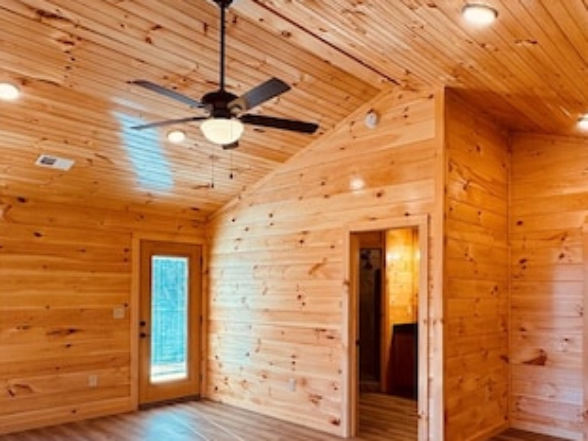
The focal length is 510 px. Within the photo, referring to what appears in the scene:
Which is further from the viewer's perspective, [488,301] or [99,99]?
[488,301]

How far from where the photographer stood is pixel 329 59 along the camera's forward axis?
13.9ft

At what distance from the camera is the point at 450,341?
14.1ft

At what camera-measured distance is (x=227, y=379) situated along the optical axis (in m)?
6.26

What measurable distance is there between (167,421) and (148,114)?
129 inches

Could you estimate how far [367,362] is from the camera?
806 cm

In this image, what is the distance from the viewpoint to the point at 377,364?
7.80 metres

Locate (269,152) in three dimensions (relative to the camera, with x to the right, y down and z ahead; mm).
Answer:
(-260, -687, 5607)

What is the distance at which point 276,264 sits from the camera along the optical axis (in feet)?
19.0

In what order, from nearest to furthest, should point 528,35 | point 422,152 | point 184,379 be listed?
point 528,35
point 422,152
point 184,379

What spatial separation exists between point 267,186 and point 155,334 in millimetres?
2336

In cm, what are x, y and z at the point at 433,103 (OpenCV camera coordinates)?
(120, -97, 454)

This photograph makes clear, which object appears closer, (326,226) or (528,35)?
(528,35)

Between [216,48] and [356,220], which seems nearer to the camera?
[216,48]

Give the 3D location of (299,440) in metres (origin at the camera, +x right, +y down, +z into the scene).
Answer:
(0.06, 2.14, 4.72)

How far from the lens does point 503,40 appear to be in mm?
3190

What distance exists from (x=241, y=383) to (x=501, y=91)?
4.21 meters

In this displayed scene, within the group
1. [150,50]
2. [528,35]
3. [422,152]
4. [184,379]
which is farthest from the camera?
[184,379]

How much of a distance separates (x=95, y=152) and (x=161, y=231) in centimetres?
177

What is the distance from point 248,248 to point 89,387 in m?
2.43

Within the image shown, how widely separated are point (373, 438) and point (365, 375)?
318 centimetres

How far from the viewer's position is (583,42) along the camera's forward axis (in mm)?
2906

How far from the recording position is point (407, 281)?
7820mm
